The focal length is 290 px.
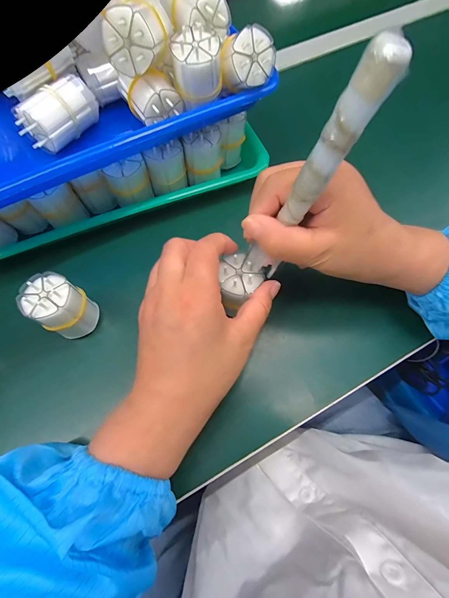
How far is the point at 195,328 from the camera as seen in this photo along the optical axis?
0.179 meters

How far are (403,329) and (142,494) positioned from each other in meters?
0.249

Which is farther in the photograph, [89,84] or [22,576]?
[89,84]

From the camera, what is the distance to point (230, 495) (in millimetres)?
293

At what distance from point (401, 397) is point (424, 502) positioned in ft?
1.408

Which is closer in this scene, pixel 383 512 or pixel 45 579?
pixel 45 579

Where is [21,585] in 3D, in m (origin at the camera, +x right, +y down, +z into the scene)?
(-0.097, 0.137, 0.139)

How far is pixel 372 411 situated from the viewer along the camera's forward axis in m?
0.404

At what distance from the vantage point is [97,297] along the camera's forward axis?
288 millimetres

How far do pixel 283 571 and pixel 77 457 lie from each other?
0.565ft

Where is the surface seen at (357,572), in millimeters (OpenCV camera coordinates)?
(81, 168, 179)

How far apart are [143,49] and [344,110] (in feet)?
0.551

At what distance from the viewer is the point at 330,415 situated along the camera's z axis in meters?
0.391

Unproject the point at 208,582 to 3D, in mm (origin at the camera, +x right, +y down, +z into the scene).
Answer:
(-14, 247, 253)

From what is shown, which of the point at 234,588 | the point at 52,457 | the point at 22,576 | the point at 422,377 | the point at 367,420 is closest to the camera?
the point at 22,576

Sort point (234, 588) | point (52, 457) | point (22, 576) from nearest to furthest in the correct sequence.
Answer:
point (22, 576), point (52, 457), point (234, 588)

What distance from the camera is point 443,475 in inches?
7.50

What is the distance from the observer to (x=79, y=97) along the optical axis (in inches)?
9.57

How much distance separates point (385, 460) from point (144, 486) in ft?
0.576

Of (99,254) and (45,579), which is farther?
(99,254)

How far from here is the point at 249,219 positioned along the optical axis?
19.6 cm

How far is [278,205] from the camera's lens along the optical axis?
192 millimetres

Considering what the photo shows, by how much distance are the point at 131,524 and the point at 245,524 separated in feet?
0.527
